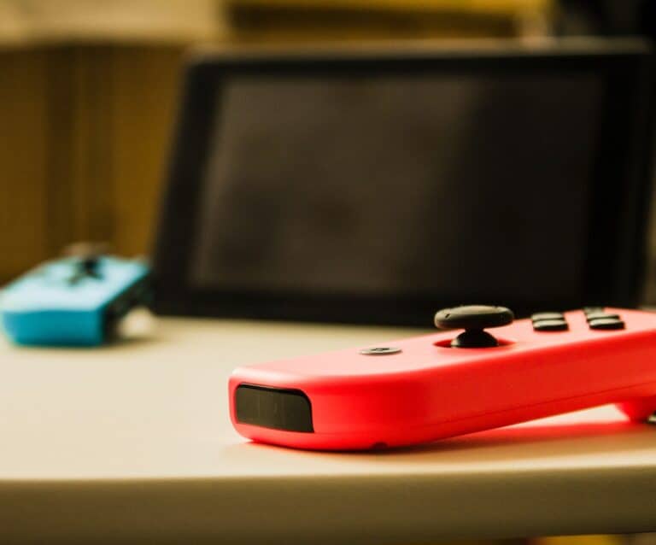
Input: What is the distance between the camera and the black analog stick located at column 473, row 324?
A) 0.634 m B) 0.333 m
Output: B
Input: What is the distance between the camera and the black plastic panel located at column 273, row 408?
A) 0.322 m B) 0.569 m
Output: A
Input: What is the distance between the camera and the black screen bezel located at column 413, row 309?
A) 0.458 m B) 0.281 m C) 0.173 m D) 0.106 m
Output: A
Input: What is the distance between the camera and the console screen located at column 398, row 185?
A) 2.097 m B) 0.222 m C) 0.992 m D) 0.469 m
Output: D
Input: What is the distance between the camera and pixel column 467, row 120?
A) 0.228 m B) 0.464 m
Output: B
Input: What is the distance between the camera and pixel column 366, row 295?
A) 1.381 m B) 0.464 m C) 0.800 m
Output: B
